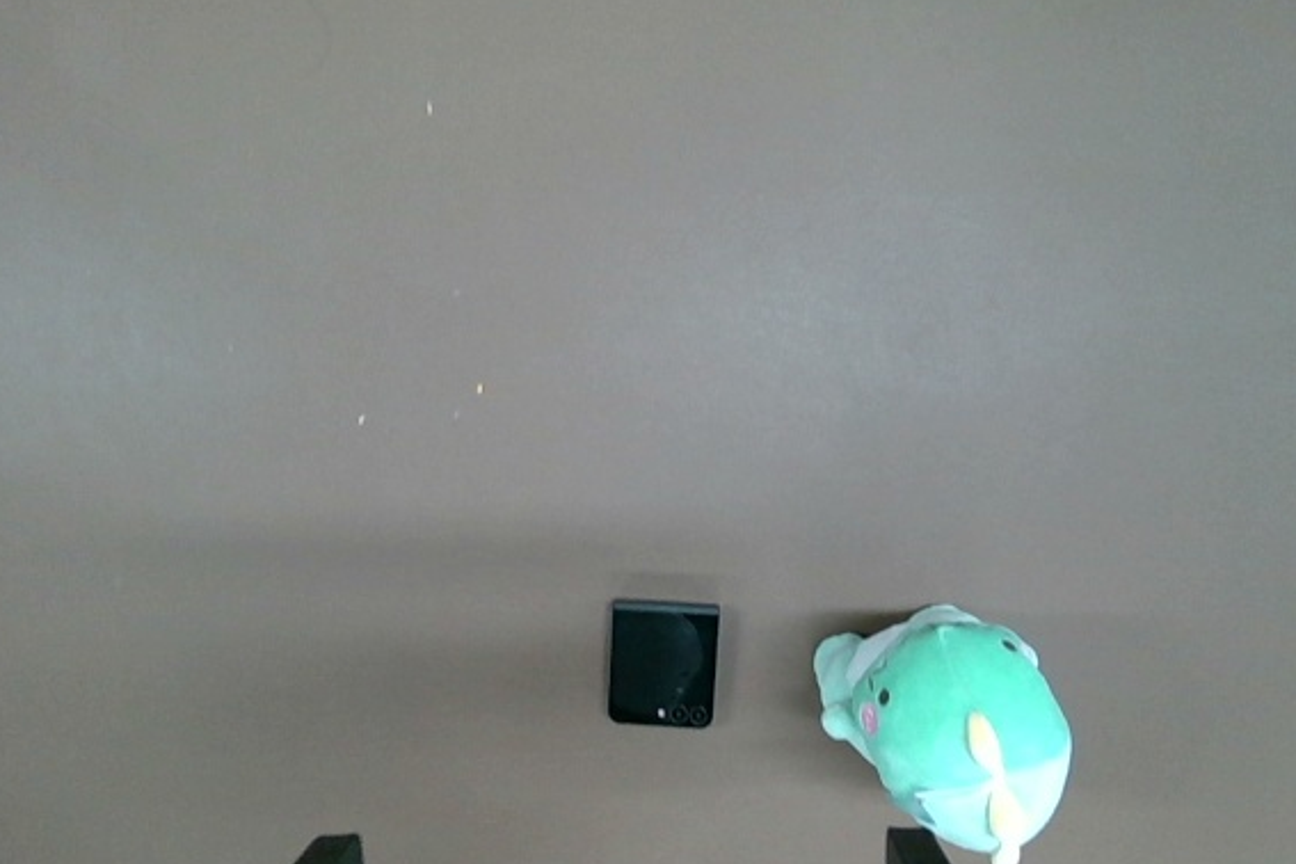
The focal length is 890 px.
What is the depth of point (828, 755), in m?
0.603
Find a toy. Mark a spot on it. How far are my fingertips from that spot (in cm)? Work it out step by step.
Where the fingertips would meet: at (626, 846), depth ≈ 16.4 cm
Toy: at (940, 698), depth ≈ 41.9 cm
Forward = object depth - fingertip depth = 41.9 - 16.4 = 25.5 cm
Right of the fingertips ≈ 13.2 cm
Down from the fingertips ≈ 2.3 cm
Distance = sqrt(forward^2 + right^2 + down^2) = sqrt(25.5^2 + 13.2^2 + 2.3^2) = 28.8 cm
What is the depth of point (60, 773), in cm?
62.1
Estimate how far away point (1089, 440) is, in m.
0.568
